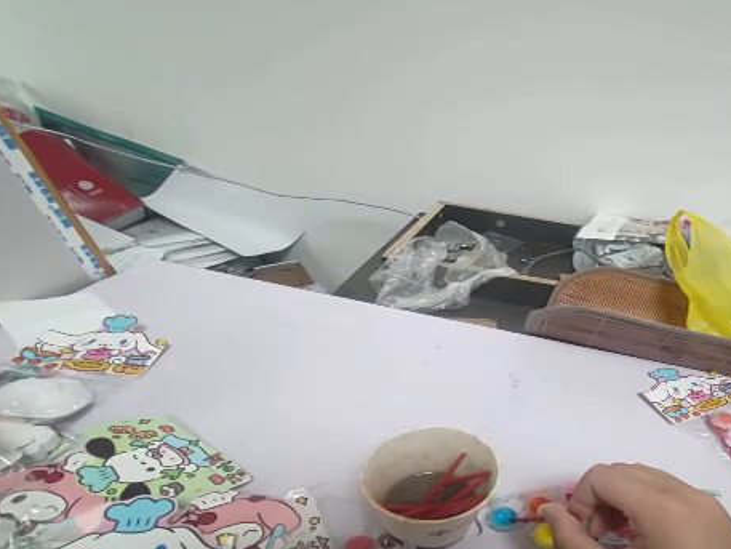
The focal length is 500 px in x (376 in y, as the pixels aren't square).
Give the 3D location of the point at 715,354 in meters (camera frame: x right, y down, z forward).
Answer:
(0.314, 0.093, 0.387)

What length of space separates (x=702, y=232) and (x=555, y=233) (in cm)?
40.4

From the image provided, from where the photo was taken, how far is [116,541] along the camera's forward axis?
28.0cm

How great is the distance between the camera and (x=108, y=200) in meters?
1.22

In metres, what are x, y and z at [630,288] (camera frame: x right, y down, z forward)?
(0.361, 0.019, 0.633)

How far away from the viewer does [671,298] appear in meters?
0.61

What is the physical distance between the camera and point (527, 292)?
2.259ft

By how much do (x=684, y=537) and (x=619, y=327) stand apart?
26.9 centimetres

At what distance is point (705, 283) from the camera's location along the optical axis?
519 millimetres

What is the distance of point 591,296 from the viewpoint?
2.129 feet

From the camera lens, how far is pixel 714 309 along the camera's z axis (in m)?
0.49

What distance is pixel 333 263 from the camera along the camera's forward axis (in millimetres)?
1323

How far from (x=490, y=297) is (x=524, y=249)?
269 millimetres

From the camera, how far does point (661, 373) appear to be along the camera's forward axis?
0.41 m

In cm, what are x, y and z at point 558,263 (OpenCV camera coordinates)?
(33.6, -3.3, 84.9)
